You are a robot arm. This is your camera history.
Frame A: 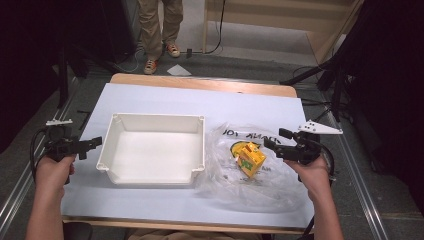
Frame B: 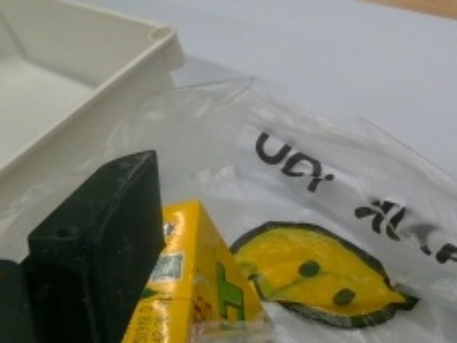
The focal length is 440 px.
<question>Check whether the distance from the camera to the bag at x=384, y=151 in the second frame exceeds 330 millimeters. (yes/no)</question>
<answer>no</answer>
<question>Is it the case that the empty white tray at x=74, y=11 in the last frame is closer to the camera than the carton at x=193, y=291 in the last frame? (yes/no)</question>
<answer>no</answer>
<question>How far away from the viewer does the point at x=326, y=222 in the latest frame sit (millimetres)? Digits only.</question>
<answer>255</answer>
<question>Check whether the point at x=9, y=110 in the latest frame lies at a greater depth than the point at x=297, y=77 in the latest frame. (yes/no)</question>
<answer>yes</answer>
